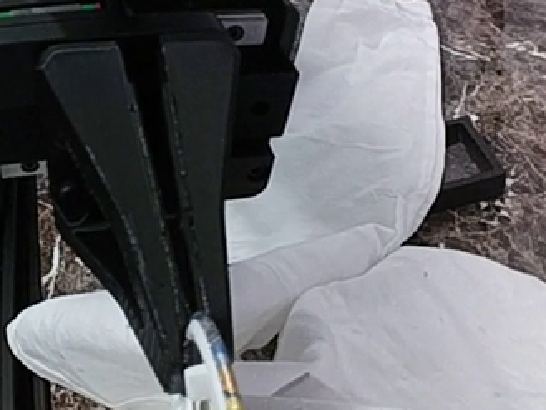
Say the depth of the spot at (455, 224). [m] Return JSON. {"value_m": 0.362}
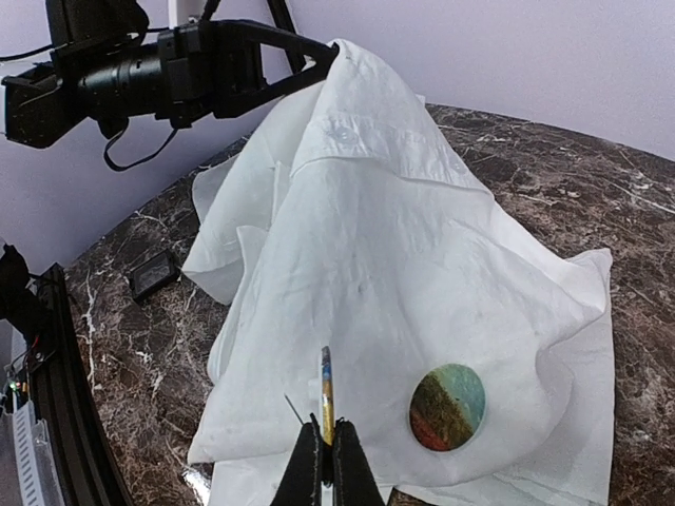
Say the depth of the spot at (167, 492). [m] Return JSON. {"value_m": 0.232}
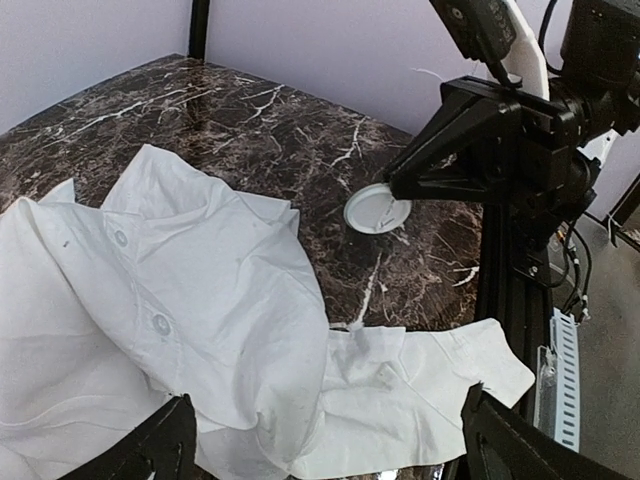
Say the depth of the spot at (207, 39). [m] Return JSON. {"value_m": 0.701}
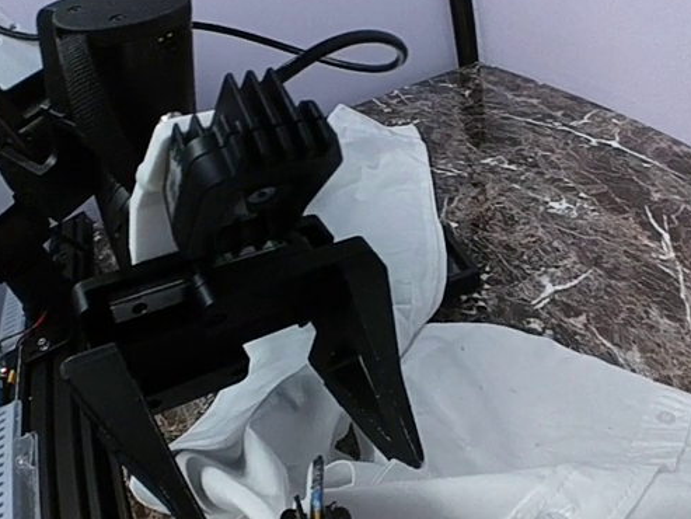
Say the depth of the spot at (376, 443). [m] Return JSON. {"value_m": 0.178}
